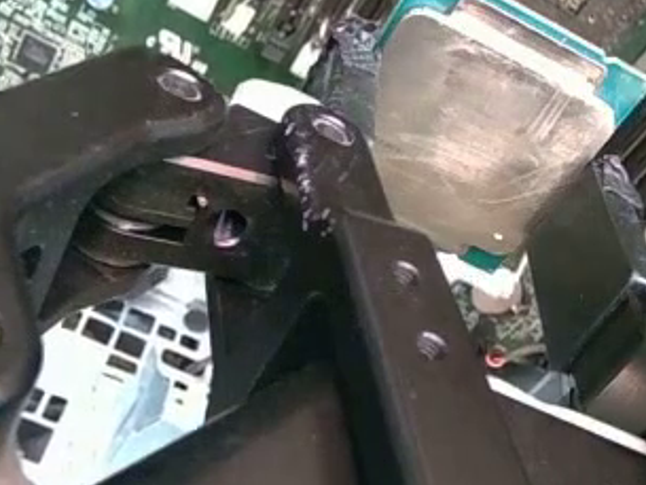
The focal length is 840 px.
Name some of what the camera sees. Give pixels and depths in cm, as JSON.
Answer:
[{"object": "cpu", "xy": [494, 119], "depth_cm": 14.1}]

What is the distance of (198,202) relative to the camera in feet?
0.35

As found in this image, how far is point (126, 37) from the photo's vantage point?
271 mm

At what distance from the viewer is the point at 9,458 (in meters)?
0.07

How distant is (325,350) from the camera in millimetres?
89

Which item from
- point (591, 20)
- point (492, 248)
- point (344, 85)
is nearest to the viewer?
point (344, 85)

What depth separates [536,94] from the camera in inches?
5.39

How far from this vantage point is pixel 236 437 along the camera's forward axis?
0.230 ft

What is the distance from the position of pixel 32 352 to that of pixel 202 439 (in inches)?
0.58

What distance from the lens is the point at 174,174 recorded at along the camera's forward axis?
10.2 cm

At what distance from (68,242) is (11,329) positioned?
35mm

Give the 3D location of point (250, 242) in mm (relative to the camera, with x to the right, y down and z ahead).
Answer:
(-9, 0, 110)

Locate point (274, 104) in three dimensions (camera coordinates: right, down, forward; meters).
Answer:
(-0.007, -0.020, 0.123)

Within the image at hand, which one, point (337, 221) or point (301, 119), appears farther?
point (301, 119)

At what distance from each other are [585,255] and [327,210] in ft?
0.19

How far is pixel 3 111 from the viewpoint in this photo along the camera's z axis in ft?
0.28

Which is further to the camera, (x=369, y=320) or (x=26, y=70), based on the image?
(x=26, y=70)

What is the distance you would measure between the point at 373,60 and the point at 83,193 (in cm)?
6.2
